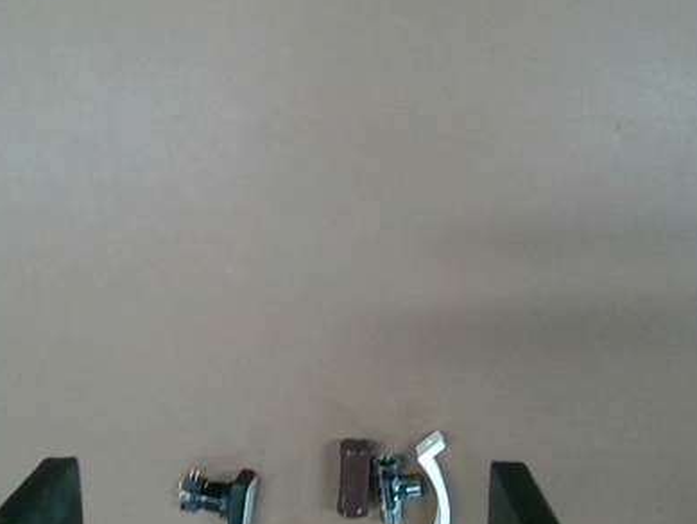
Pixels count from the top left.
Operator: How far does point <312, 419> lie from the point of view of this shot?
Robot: 61.4 cm.
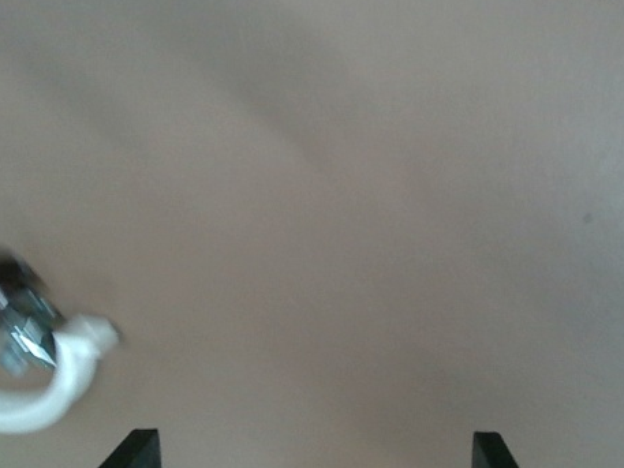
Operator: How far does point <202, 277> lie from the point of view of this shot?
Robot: 33.6 cm.
